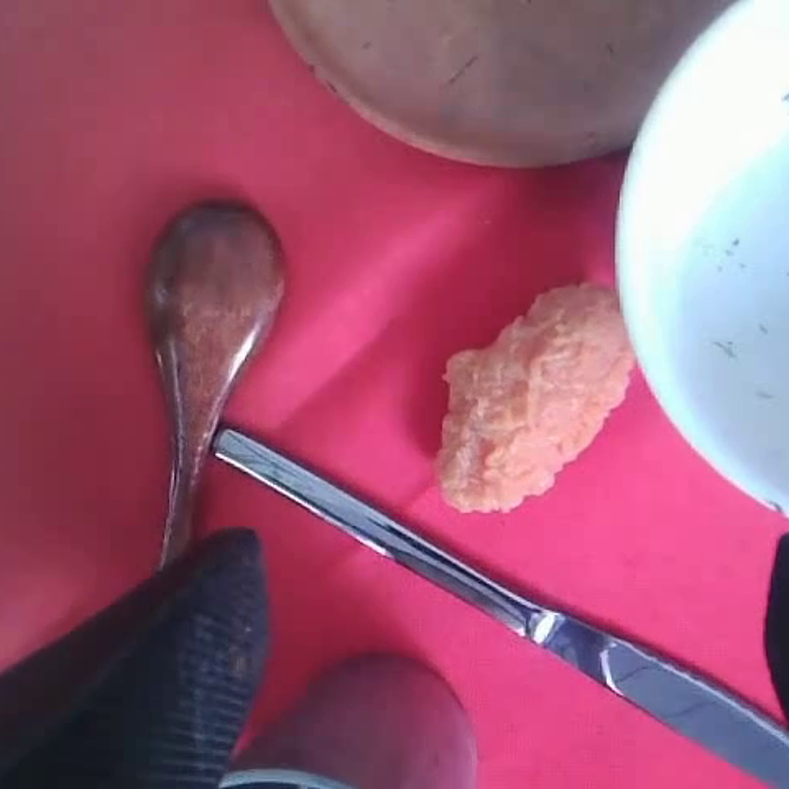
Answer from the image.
> Depth of the round matte brown plate seen at (515, 83) from the viewer? Use a full sentence.
Relative to the camera, the round matte brown plate seen at (515, 83) sits at a depth of 22.0 centimetres.
> Could you tell me how far to the left or right the red cloth seen at (135, 110) is from the fingers? Use a full sentence.
The lateral move that lines the hand up with the red cloth seen at (135, 110) is 11.0 centimetres to the left.
> The red cloth seen at (135, 110): still ahead of the fingertips after they advance 7 centimetres in the direction they face?
Yes
